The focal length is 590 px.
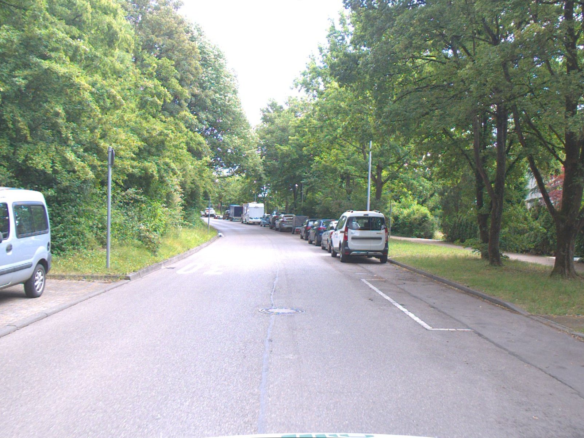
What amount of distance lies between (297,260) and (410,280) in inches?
300

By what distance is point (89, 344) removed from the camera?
6854 millimetres

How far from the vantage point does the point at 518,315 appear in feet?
32.2

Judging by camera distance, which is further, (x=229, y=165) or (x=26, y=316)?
(x=229, y=165)

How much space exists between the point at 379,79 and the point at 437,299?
23.9 feet

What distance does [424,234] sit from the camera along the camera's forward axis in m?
45.1

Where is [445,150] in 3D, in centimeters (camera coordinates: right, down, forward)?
(533, -226, 2040)

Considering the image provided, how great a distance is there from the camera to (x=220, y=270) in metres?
17.2

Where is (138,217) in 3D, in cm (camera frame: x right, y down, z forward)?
(-534, -5, 2063)

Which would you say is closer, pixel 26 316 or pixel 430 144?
pixel 26 316

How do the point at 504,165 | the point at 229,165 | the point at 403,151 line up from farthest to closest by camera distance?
the point at 229,165, the point at 403,151, the point at 504,165

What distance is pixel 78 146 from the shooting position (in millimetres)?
15163

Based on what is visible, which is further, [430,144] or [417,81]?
[430,144]

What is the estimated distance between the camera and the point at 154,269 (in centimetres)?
1636

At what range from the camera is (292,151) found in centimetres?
5250

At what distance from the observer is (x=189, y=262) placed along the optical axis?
1998 cm

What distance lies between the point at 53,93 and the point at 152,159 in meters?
6.48

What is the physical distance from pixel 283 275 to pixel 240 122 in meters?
36.1

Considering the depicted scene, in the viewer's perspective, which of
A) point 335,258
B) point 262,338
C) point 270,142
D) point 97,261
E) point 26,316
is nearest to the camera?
point 262,338

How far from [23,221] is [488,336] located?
25.0 ft

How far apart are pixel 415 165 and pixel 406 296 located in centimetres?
2324

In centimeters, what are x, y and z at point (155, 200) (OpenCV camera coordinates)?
(-593, -76, 2569)

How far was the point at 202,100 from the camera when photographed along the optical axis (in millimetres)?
46200
